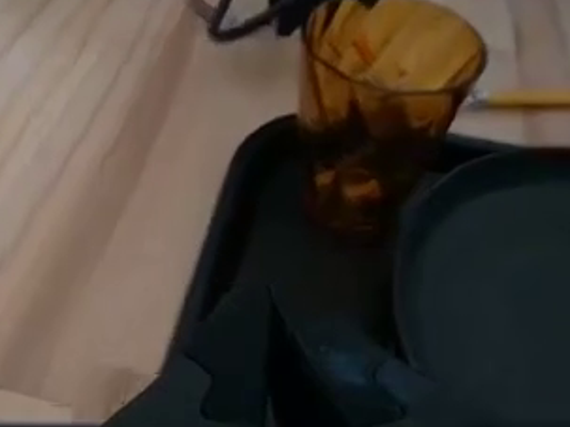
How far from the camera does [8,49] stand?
0.45 metres

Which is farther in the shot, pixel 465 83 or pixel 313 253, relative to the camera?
pixel 313 253

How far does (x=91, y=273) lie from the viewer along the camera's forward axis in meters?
0.32

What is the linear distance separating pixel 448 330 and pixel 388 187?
0.08m

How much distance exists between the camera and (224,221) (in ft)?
1.11

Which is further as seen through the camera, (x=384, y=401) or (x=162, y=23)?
(x=162, y=23)

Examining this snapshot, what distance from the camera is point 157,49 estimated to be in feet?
1.54

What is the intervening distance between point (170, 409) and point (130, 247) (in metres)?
0.29

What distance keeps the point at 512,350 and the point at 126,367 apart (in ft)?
0.62

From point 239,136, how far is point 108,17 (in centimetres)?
18.1

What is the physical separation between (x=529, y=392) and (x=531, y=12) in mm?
387

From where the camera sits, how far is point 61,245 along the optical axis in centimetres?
33.1

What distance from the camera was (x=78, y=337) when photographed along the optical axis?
0.968ft

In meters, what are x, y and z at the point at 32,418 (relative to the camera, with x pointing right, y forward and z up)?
(-0.114, 0.265, -0.093)

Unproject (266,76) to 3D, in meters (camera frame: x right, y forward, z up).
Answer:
(-0.015, 0.460, 0.103)

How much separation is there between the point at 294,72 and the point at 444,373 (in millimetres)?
258

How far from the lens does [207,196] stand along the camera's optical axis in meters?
0.37

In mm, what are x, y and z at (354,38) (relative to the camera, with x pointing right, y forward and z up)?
(36, 329, 93)

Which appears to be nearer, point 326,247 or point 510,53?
point 326,247

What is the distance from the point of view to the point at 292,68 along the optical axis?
1.538 ft

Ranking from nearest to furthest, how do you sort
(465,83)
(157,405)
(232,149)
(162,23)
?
(157,405), (465,83), (232,149), (162,23)

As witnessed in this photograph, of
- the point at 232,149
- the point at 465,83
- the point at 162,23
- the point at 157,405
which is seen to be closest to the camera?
the point at 157,405

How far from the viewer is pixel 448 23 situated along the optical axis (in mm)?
315
